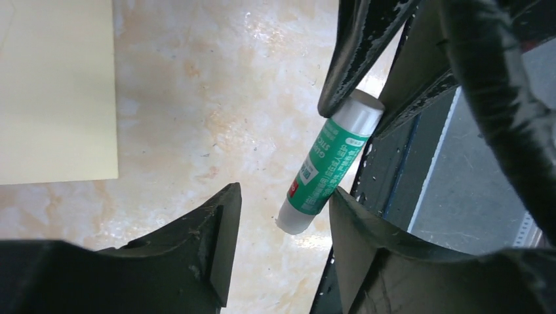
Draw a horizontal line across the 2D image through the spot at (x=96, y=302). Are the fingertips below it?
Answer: No
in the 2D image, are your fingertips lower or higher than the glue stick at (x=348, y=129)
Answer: Lower
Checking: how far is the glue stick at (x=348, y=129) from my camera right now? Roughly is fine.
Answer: 11 centimetres
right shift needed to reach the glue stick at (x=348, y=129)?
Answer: Yes
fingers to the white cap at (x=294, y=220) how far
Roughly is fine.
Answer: 2 centimetres
